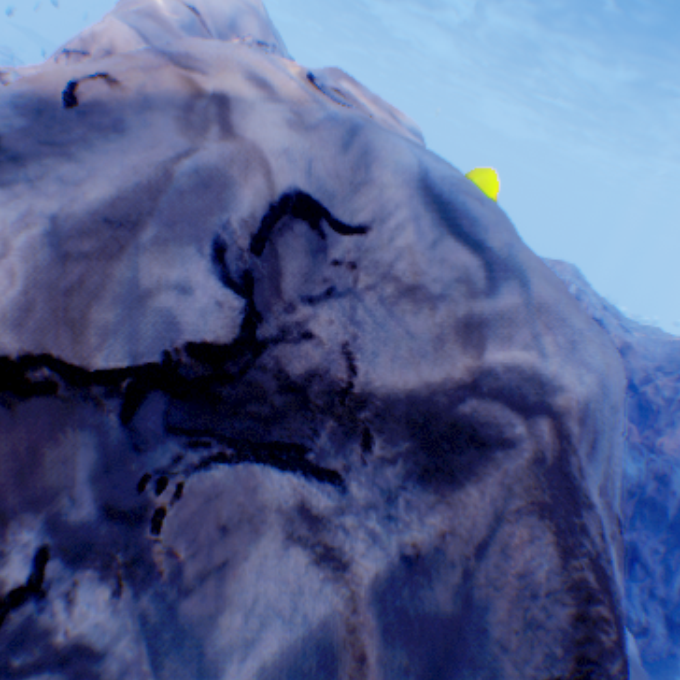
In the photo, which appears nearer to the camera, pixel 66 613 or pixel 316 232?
pixel 66 613

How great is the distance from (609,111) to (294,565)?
42106 mm

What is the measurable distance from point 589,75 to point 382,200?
3524 centimetres

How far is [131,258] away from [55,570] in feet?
2.81

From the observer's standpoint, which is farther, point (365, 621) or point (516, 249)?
point (516, 249)

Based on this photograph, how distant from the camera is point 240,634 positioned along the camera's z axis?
151 centimetres

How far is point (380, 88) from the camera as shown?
67.6 metres

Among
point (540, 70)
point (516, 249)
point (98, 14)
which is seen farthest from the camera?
point (98, 14)

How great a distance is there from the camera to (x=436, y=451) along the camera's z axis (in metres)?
1.79

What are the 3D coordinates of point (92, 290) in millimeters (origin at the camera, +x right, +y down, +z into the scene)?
(-706, -142, 1653)

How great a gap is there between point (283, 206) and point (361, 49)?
5334 centimetres

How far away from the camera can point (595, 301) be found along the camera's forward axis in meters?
8.95

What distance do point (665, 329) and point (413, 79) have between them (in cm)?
5077

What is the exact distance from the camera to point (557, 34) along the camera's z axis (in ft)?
91.0

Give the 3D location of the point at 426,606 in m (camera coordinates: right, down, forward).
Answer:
(0.23, 0.73, 1.68)

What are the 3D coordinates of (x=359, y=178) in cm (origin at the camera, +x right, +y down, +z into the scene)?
(6, -58, 213)

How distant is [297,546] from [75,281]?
37.8 inches

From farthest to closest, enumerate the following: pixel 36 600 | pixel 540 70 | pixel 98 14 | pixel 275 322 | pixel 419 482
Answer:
pixel 98 14 → pixel 540 70 → pixel 275 322 → pixel 419 482 → pixel 36 600

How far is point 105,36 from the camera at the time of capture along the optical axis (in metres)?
5.01

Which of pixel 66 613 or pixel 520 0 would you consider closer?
pixel 66 613

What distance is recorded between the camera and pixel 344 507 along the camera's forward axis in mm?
1694

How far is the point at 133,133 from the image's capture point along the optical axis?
6.28ft

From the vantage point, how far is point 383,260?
2.02 metres
